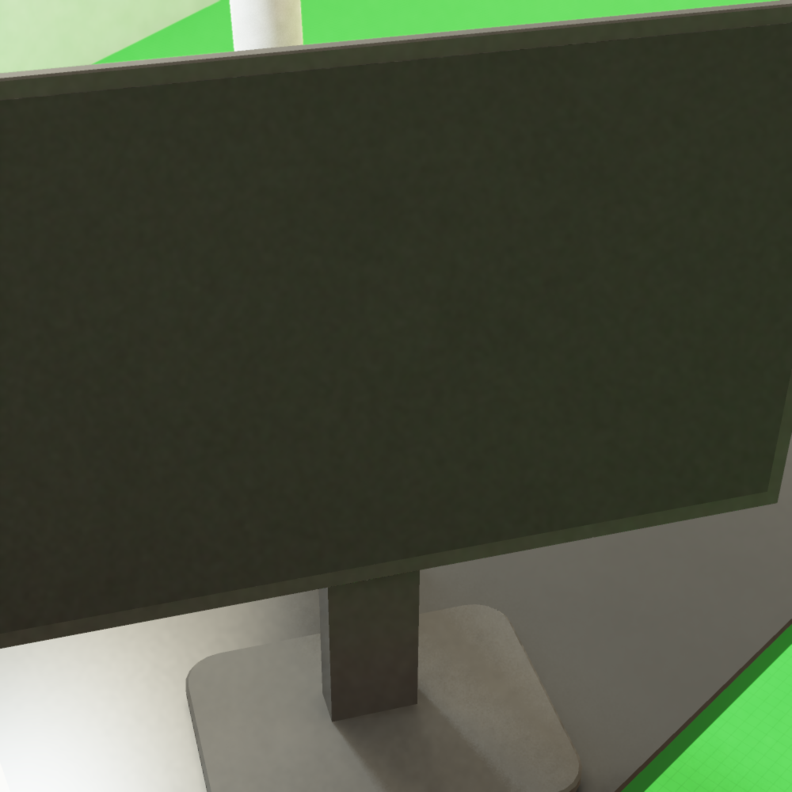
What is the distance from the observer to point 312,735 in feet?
2.74

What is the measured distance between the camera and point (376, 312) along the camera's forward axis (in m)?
0.68

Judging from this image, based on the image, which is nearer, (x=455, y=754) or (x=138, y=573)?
(x=138, y=573)

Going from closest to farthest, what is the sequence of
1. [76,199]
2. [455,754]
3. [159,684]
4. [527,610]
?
[76,199]
[455,754]
[159,684]
[527,610]

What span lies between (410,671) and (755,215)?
34.2 cm

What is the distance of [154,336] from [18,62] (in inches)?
145.79

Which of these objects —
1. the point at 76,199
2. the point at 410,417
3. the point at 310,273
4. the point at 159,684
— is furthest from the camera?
the point at 159,684

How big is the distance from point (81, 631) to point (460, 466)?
22.3cm

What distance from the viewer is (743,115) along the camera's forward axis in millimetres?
673

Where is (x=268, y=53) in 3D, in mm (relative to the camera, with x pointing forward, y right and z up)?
(590, -55, 148)

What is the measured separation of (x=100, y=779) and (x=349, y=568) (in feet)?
0.68

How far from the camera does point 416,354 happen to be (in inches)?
27.45

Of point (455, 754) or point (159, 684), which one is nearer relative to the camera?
point (455, 754)

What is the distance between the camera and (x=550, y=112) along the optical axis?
64.2 cm

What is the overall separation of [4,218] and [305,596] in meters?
0.43

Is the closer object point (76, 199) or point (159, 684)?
point (76, 199)

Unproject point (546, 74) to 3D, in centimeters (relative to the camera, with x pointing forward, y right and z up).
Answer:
(63.1, 7.0, 14.9)

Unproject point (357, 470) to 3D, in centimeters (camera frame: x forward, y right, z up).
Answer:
(72.8, -2.0, -4.0)

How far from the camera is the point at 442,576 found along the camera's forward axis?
3.183ft

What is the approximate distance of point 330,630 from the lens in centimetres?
80.1

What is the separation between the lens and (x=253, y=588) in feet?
2.47

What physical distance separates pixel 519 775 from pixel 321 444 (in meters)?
0.25

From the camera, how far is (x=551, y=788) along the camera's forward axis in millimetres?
802
